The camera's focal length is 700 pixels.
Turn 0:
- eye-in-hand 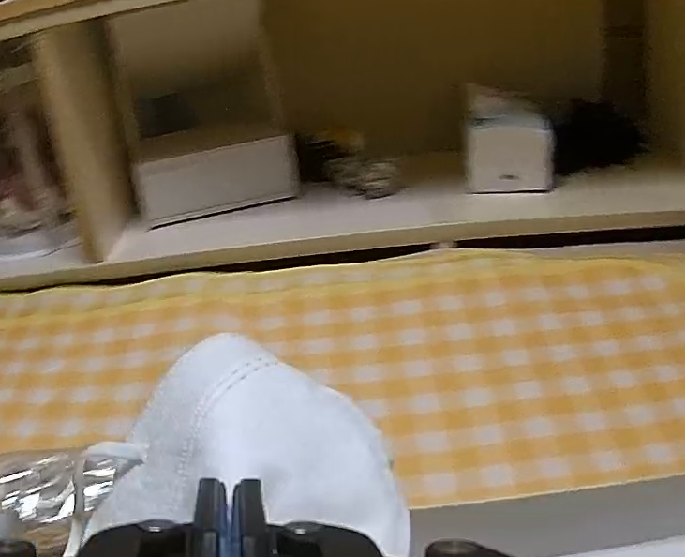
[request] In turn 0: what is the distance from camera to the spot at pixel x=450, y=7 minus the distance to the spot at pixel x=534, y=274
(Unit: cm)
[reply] The spot at pixel x=450, y=7 is 18.5 cm farther back.
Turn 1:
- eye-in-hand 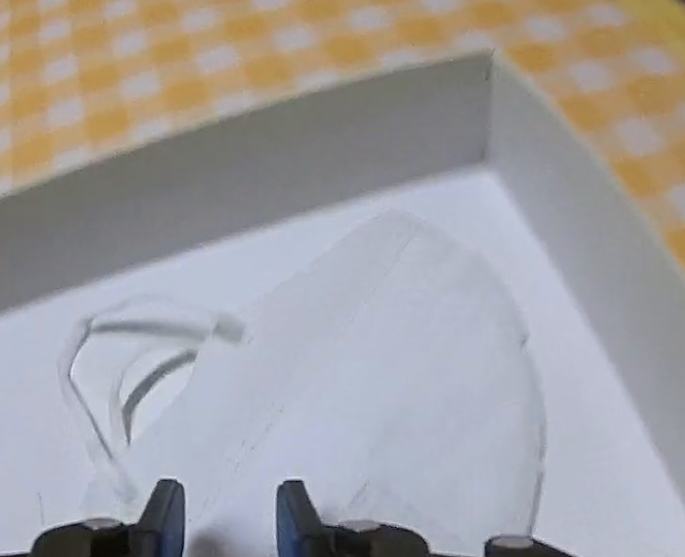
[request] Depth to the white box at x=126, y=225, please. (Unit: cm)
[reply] Maybe 23.9 cm.
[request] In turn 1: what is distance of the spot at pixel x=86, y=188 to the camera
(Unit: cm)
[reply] 22.6 cm.
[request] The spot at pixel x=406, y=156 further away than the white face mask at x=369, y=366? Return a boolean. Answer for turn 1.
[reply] true
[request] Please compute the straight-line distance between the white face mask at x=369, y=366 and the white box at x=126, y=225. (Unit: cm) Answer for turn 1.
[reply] Around 10.0 cm, point to point.
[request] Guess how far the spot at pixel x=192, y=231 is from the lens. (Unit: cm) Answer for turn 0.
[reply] 73.9 cm, roughly.
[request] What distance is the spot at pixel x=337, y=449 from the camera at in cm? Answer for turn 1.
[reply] The depth is 19.5 cm.
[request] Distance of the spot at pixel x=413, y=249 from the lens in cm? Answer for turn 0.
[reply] About 68.7 cm.
